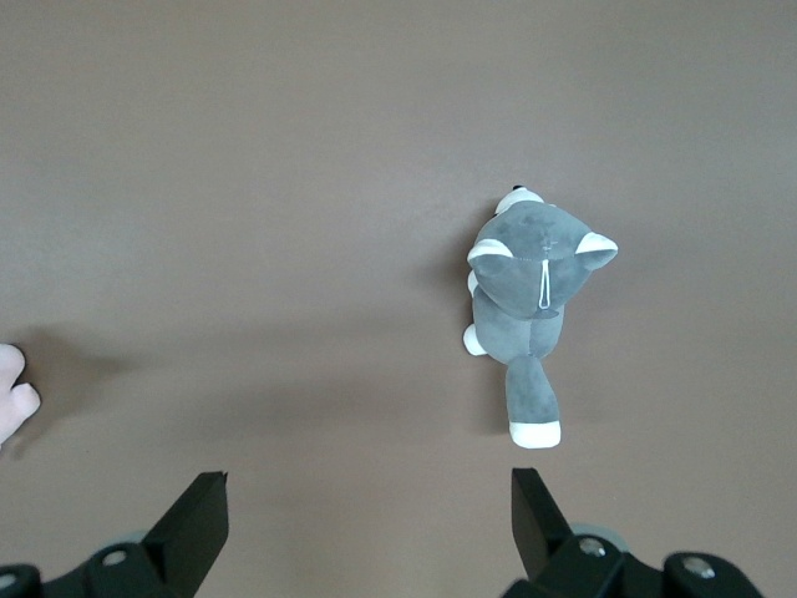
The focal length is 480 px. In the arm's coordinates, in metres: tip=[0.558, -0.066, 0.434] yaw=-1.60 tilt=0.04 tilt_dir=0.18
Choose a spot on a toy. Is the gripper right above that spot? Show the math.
Toy: at (532, 256)
Where the gripper would land: (392, 320)
Offset right in the picture ≈ 0.133 m
Offset up in the picture ≈ 0.076 m
Picture right, in the arm's axes = (cos(yaw), sin(yaw)) = (cos(-1.60), sin(-1.60)) = (-0.029, -1.000)
Picture up, in the arm's axes = (-sin(yaw), cos(yaw)) = (1.000, -0.029)
Move = offset right × picture right + offset up × picture up = 0.133 × (-0.029, -1.000) + 0.076 × (1.000, -0.029) = (0.072, -0.135) m
New position = tip + move = (0.558, -0.066) + (0.072, -0.135) = (0.630, -0.201) m
Distance to move = √(0.072² + (-0.135)²) = 0.153 m
Lined up (within 0.02 m)? 0.153 ≥ 0.02, so no
